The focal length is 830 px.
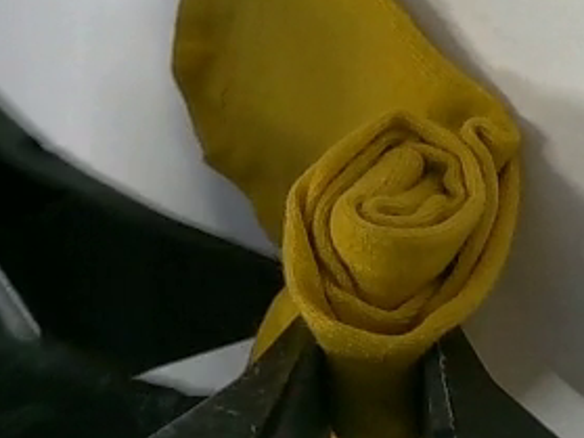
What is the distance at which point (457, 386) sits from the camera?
101mm

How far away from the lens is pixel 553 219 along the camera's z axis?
13.5 centimetres

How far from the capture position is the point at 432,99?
144 millimetres

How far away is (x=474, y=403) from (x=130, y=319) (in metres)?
0.137

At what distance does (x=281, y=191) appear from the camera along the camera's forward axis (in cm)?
19.3

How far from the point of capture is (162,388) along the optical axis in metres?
0.155

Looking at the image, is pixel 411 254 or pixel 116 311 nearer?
pixel 411 254

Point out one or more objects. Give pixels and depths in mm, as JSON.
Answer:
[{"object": "soft mustard-yellow knit sock", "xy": [388, 216], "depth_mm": 129}]

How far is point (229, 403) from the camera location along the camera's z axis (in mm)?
98

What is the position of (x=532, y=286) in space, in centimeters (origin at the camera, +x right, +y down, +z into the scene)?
(4.3, 1.2, 14.3)

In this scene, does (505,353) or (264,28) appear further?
(264,28)

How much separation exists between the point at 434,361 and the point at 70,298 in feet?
0.426

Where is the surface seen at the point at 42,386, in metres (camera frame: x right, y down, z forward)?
(-0.043, 0.029, 0.151)

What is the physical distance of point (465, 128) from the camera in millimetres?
135

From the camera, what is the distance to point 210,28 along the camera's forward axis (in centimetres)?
20.1

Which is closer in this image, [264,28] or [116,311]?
[264,28]
